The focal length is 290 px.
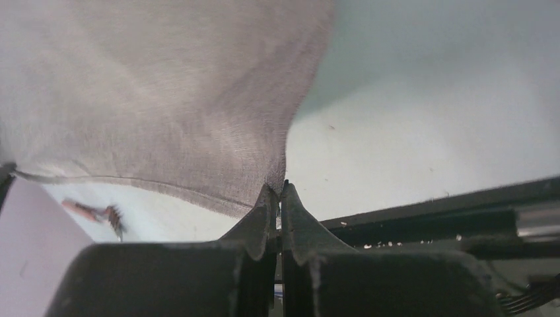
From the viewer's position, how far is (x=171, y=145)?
0.918 feet

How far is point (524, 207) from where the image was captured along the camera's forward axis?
0.518ft

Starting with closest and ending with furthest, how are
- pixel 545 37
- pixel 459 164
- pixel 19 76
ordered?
pixel 545 37
pixel 459 164
pixel 19 76

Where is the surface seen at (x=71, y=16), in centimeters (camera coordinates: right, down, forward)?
(-19.3, -13.1, 25.8)

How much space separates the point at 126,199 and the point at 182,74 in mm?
280

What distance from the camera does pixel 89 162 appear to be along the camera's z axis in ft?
1.166

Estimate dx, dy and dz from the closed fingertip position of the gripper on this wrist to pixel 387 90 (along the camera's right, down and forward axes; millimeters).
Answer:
(60, -55, 9)

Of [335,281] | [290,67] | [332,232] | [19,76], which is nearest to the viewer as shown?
[335,281]

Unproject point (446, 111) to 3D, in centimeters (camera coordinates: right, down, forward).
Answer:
(8.7, -2.5, 15.0)

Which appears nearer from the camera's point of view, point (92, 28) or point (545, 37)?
point (545, 37)

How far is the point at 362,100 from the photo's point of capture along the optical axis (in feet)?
0.554

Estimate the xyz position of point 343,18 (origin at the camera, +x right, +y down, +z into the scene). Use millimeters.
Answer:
(32, -74, 150)

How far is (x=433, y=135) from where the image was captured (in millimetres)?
159

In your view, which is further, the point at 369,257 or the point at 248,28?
the point at 248,28

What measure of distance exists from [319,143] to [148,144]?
0.194 meters

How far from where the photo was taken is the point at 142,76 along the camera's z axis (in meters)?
0.258

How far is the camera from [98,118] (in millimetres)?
329

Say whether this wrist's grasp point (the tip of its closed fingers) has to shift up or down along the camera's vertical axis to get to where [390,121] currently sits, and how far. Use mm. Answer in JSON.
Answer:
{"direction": "up", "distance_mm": 39}

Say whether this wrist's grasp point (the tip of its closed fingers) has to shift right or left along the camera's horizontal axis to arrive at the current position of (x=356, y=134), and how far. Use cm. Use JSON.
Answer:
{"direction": "right", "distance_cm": 4.9}

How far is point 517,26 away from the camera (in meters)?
0.119

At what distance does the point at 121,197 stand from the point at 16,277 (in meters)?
0.434

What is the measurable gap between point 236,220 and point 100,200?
318 mm

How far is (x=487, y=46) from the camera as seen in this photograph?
0.416 feet

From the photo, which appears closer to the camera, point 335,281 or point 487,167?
point 335,281

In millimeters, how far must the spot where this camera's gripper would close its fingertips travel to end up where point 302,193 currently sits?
88
